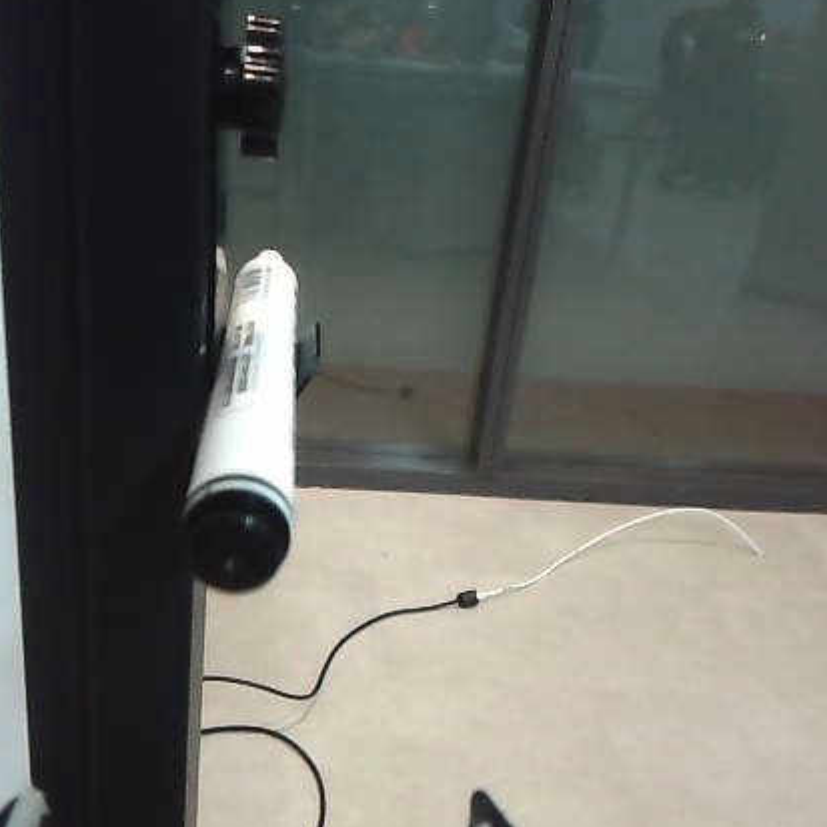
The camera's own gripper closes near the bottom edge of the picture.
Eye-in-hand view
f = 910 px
Prompt: Measure the sideways offset of the marker pen at pixel (243, 423) from the jaws. Measure in m.
Response: Left 0.008 meters.

Prompt: How far ahead of the fingertips is the marker pen at pixel (243, 423), measured along the gripper's pointing direction?
[a] 0.057 meters
[b] 0.101 meters
Response: a

